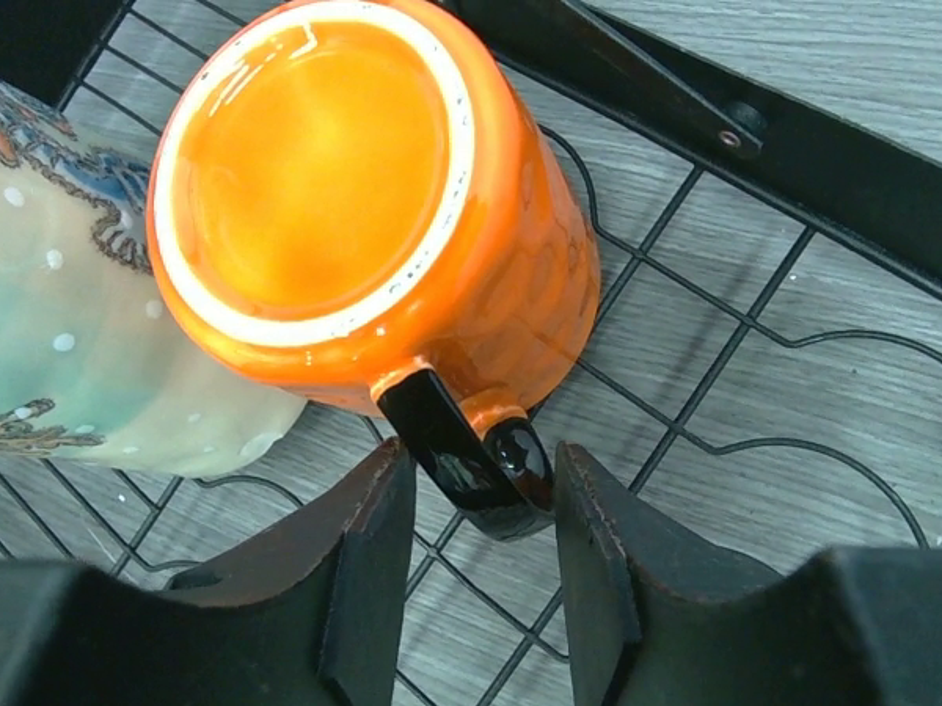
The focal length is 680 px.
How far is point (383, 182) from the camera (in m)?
0.13
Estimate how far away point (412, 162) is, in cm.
12.5
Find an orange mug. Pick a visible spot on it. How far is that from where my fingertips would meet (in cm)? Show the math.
Where the fingertips would meet: pixel (481, 462), depth ≈ 14.9 cm
Orange mug: pixel (374, 254), depth ≈ 12.5 cm
Ahead = object depth - fingertip depth = 12.5 - 14.9 = -2.4 cm
Right of the fingertips ≈ -1.9 cm
Down from the fingertips ≈ -4.1 cm
Straight-line distance = sqrt(ahead^2 + right^2 + down^2) = sqrt((-2.4)^2 + (-1.9)^2 + (-4.1)^2) = 5.1 cm
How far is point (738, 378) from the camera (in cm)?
20.6
